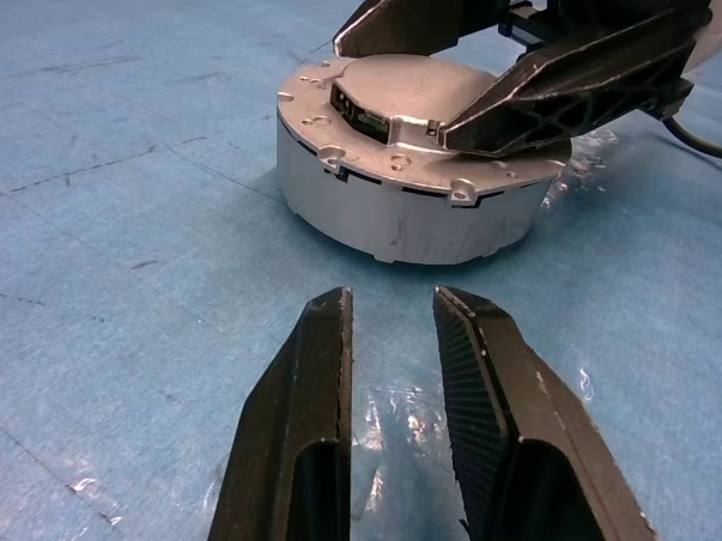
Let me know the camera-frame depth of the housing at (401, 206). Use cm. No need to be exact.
13 cm

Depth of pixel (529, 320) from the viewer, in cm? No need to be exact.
14 cm

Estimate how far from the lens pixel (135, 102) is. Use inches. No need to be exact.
8 in

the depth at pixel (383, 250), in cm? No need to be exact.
14 cm

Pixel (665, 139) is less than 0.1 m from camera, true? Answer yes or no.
no

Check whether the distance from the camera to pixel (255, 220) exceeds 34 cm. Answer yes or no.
no

